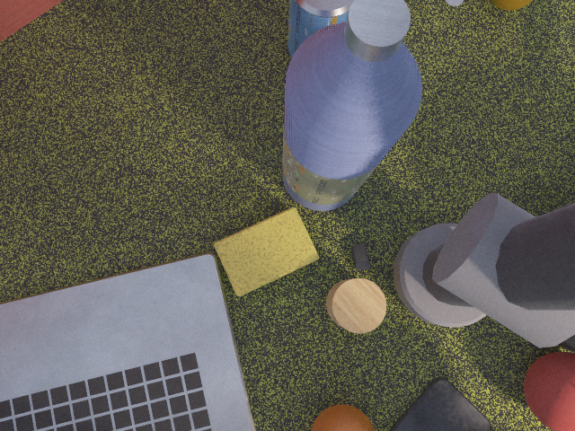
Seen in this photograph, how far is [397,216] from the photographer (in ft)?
1.751

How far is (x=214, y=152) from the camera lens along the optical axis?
541 millimetres

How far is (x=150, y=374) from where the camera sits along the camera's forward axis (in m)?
0.491

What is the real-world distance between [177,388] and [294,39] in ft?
1.245

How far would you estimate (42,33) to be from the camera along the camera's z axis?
55.8 centimetres

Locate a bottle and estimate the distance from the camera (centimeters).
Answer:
(348, 102), 27.3 centimeters

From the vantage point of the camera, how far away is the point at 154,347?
1.627 feet

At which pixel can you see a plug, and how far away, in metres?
[359, 257], 0.517 metres

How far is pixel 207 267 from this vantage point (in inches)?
20.05

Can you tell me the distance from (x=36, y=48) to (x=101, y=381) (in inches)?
14.90

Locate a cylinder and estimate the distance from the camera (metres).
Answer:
[357,305], 0.460 metres

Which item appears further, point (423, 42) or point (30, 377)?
point (423, 42)

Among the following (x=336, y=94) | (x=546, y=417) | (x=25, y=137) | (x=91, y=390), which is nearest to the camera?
(x=336, y=94)

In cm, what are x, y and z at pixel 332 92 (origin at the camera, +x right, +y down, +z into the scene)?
(2.6, -6.9, 27.3)

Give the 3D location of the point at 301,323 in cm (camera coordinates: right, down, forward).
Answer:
(1.5, 11.5, 51.4)

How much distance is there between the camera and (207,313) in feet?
1.647

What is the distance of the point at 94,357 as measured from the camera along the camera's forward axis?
493mm

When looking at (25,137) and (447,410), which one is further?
(25,137)

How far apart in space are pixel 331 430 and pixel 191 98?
37.9 cm

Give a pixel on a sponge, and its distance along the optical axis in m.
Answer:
(266, 251), 0.486 m

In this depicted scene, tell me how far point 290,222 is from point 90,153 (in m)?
0.239
